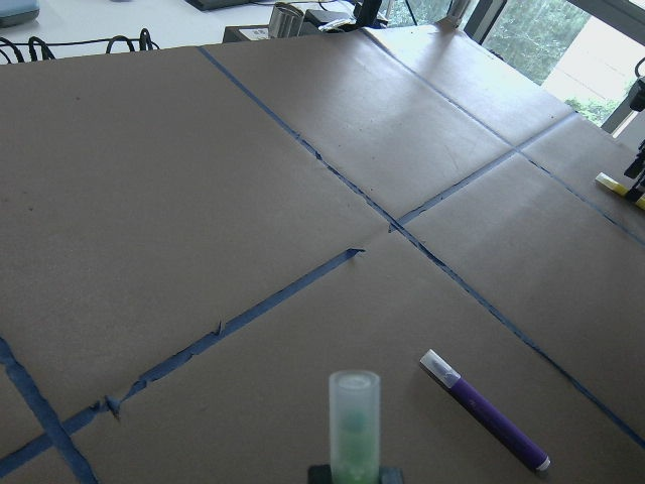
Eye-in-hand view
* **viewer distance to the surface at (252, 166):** 53.8 centimeters
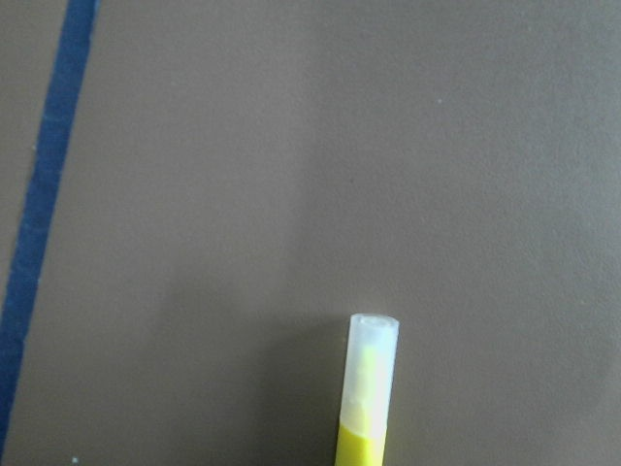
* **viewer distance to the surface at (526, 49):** 14.4 centimeters
